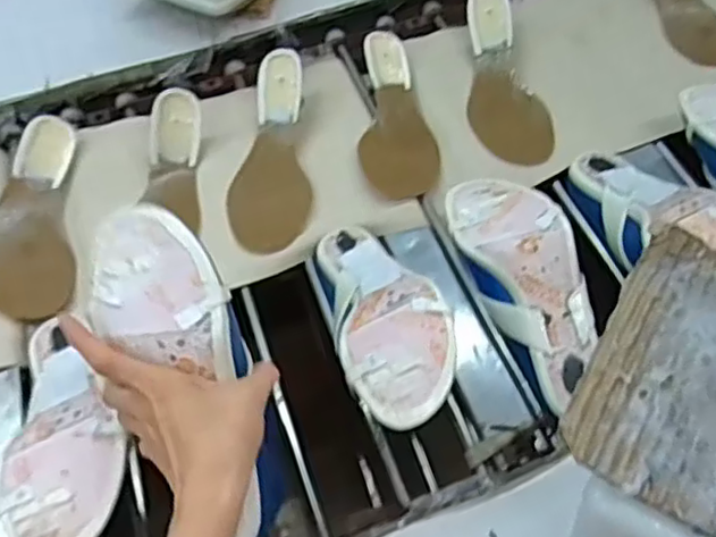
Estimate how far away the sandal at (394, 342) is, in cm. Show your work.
Edges: (359, 227), (409, 431)
Physical size ≈ 17.8 cm
Size in pixels = √((409 − 359)² + (431 − 227)²) = 210 px
Focal length ≈ 740 px
Depth = focal length × physical size / size in pixels = 740 × 17.8 / 210 = 62.7 cm
